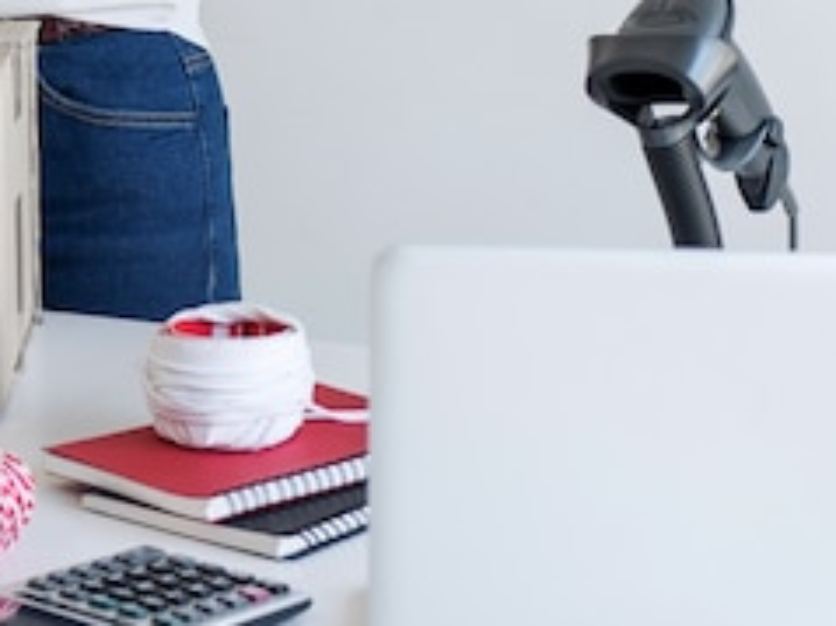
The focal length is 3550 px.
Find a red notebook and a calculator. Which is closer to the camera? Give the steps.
Red notebook: at (222, 470), depth ≈ 179.3 cm
Calculator: at (103, 617), depth ≈ 158.2 cm
Compare the depths: 158.2 < 179.3
Answer: calculator
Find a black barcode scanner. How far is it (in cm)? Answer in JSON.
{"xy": [694, 106], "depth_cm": 151.2}
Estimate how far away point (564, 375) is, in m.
1.434
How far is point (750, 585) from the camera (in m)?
1.443
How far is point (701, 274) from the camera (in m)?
1.422
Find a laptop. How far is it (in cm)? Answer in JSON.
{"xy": [795, 519], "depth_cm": 143.6}
